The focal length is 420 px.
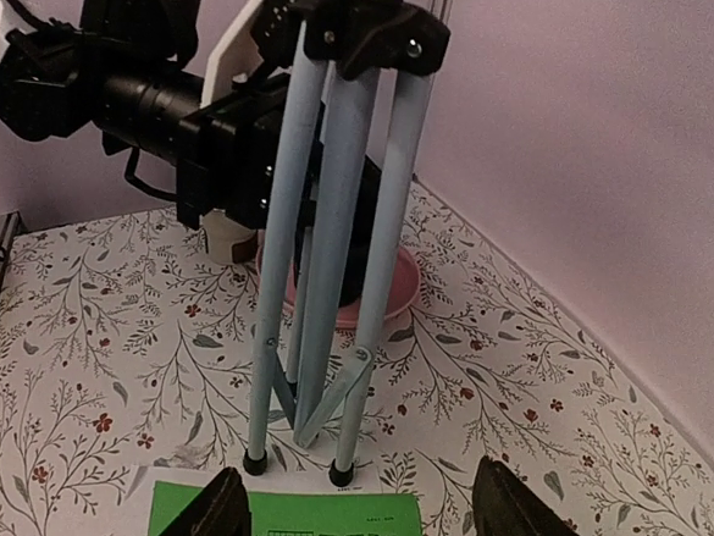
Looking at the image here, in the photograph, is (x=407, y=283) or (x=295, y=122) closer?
(x=295, y=122)

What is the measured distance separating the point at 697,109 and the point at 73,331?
74.1 centimetres

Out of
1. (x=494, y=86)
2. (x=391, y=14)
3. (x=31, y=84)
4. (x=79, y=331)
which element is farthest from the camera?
(x=494, y=86)

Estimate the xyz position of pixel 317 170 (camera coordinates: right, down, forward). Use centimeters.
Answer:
(-1.9, -4.7, 19.7)

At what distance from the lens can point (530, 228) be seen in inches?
23.91

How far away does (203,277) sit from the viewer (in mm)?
478

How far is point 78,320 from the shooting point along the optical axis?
386mm

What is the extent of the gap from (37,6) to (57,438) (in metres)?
0.541

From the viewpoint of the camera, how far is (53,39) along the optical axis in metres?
0.201

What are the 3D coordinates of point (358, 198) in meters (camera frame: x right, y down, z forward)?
(0.001, -0.035, 0.206)

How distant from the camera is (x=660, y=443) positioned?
367 millimetres

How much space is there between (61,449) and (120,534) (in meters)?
0.095

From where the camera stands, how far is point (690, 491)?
0.313 metres

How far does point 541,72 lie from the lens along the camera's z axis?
1.729 feet

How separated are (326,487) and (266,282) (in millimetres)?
203

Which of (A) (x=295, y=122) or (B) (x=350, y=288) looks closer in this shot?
(A) (x=295, y=122)

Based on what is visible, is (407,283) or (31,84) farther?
(407,283)

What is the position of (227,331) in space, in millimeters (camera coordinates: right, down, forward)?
(-136, 66, 420)

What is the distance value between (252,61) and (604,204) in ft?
1.594

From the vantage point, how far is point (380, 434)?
1.154ft

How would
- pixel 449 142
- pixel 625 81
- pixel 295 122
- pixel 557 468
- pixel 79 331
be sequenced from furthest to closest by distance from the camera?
pixel 449 142
pixel 625 81
pixel 79 331
pixel 557 468
pixel 295 122

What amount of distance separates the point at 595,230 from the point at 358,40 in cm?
50.5

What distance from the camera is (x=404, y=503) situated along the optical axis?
30.0 cm
